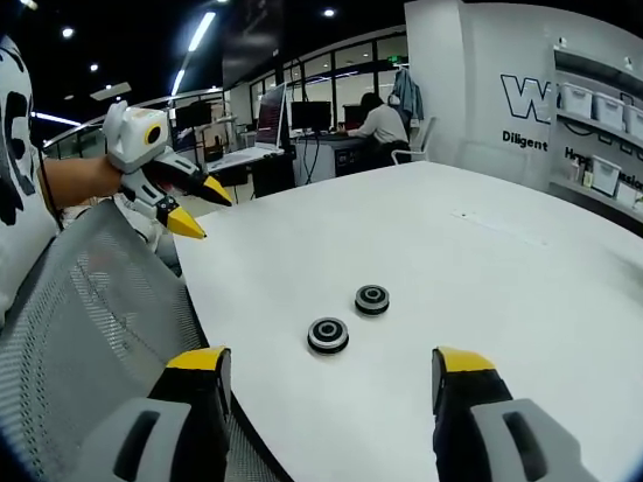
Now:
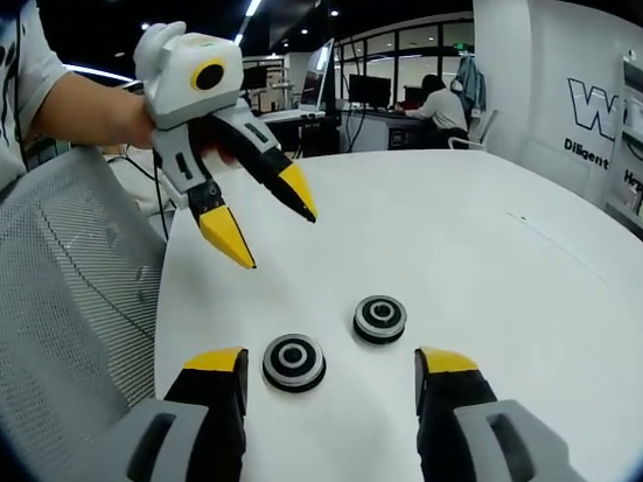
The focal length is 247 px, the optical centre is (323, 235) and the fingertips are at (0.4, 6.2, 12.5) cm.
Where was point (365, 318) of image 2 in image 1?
[362, 298]
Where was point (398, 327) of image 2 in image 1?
[385, 301]
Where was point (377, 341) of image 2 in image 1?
[372, 312]
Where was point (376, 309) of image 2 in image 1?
[369, 293]
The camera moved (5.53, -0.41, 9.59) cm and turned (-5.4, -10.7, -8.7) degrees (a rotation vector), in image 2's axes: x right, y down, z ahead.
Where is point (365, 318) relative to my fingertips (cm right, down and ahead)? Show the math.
In image 1: (362, 298)
Lens distortion: small
Corrected for the turn = (362, 298) rotated by (5.4, 10.7, 8.7) degrees = (401, 285)
Shift in x = 401 - 365 = 36 px
Pixels from centre = 401 - 323 = 78 px
Depth = (focal length * move right - pixels from centre * move ahead) / shift = (247 * 5.53 - 78 * 9.59) / 36 = (1365.91 - 748.02) / 36 = 617.89 / 36 = 17.2 cm
Right of the camera: about 3.1 cm
Down from the camera: about 6.1 cm
Offset = (right, down, depth) - fingertips = (3.1, 6.1, 17.2) - (0.4, 6.2, 12.5) = (2.7, -0.1, 4.7) cm
Would closing now pinch that exact spot? no
